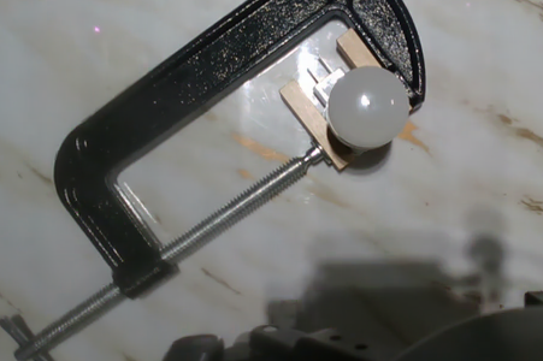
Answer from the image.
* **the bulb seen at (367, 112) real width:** 5 cm
